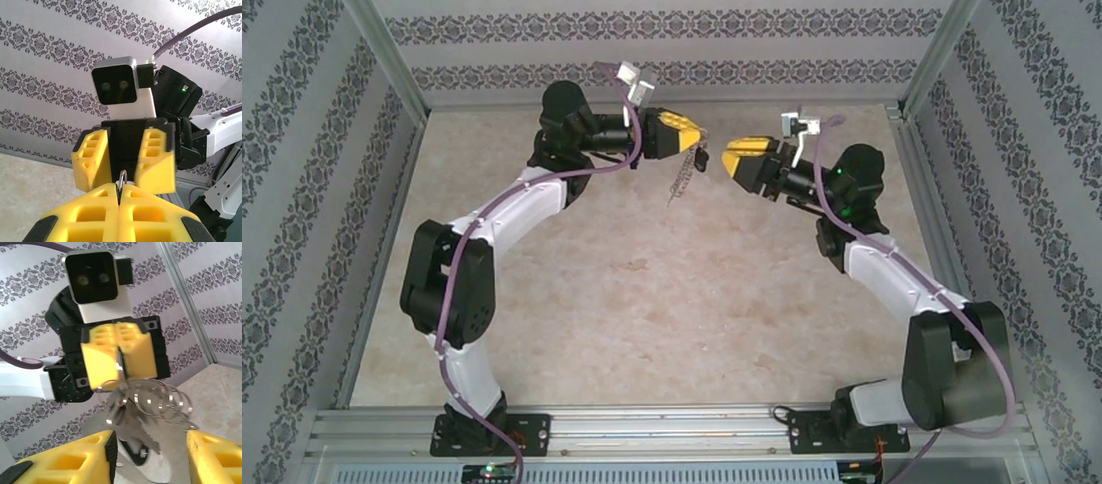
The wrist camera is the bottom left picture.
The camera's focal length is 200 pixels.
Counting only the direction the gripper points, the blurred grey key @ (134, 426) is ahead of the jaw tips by 1.8 centimetres.
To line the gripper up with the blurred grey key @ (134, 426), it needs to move 0.9 centimetres left.
